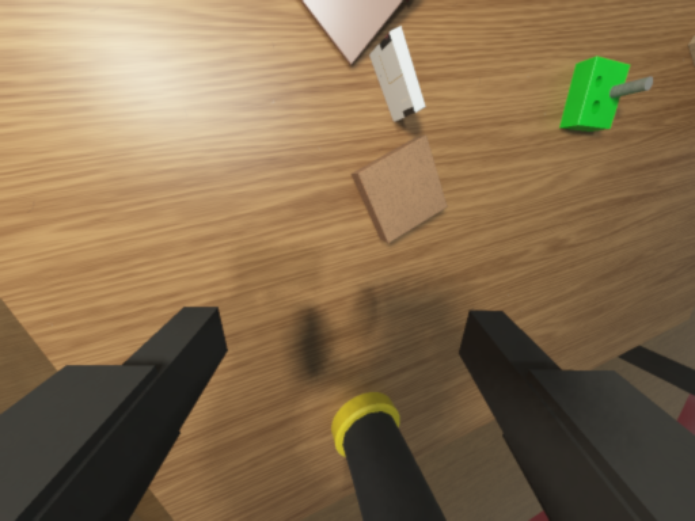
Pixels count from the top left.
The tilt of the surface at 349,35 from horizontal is 11°.
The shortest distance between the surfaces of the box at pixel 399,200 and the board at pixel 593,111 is 18.0 cm.
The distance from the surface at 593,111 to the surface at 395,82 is 25.4 cm.
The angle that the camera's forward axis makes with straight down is 26°.
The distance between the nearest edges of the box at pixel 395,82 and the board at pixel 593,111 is 20.7 cm.
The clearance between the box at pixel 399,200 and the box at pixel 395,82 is 2.1 cm.
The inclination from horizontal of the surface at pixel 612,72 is 0°.
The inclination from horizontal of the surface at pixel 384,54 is 90°.
